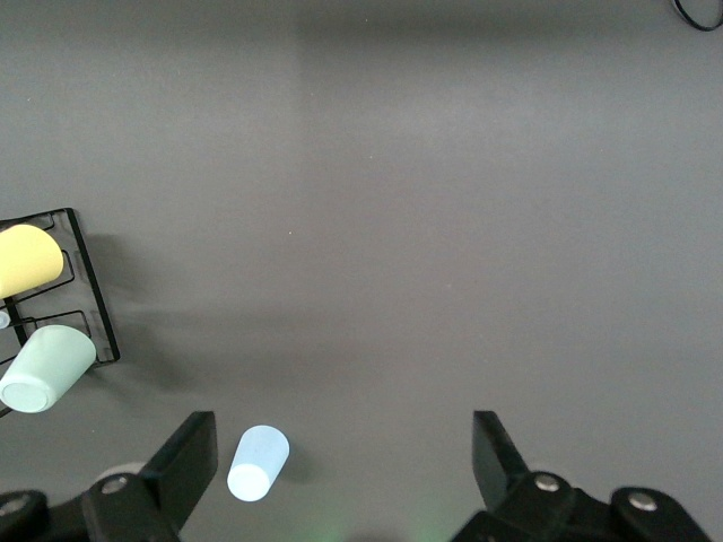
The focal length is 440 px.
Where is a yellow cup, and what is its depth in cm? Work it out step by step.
Pixel: (31, 256)
Opposite edges: (32, 226), (32, 288)
Apparent size = 288 − 226 = 62 px
Actual size ≈ 7.2 cm
Distance from the camera = focal length × actual size / apparent size = 440 × 7.2 / 62 = 51.1 cm
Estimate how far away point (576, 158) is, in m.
0.557
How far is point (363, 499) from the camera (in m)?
0.674
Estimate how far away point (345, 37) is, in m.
0.535
